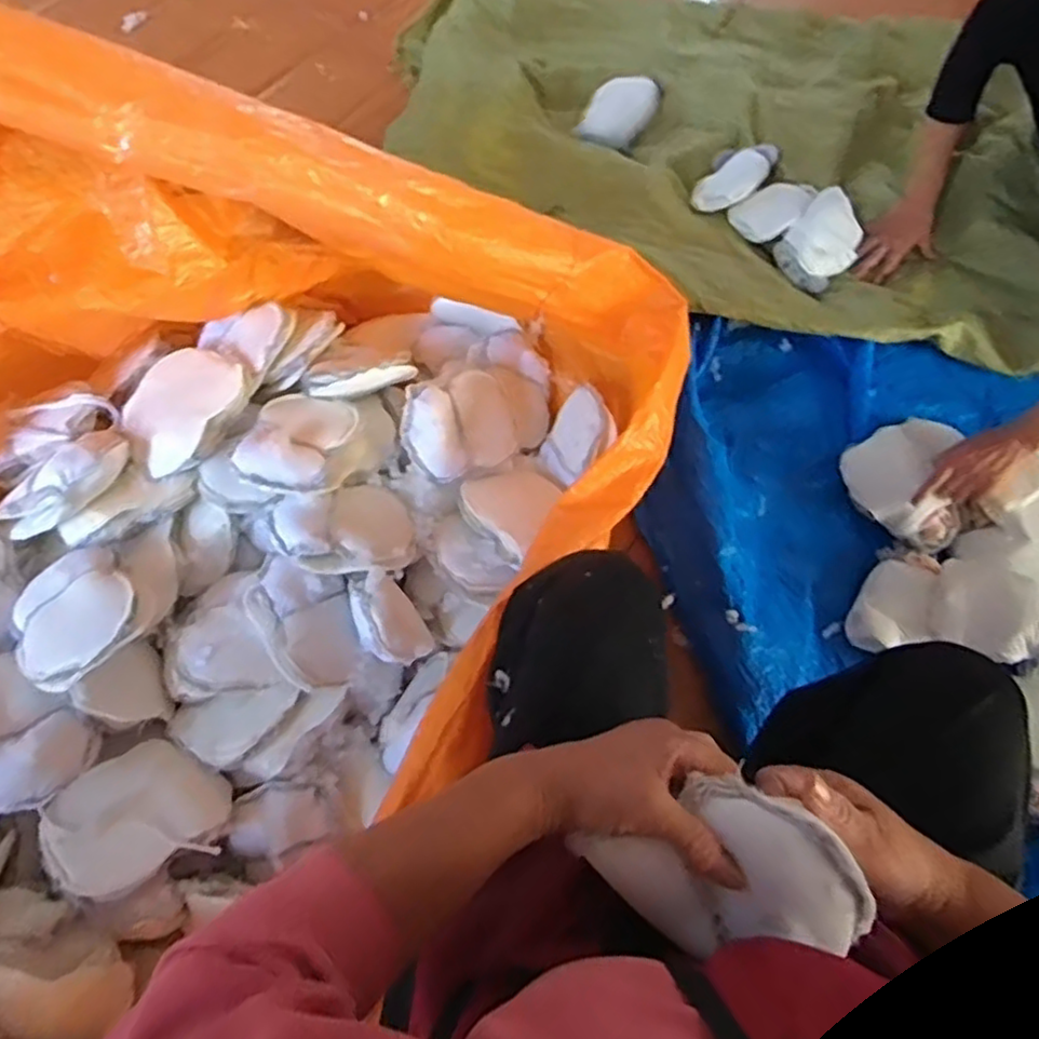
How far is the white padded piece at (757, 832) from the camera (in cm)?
39.9
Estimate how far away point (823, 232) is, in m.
1.245
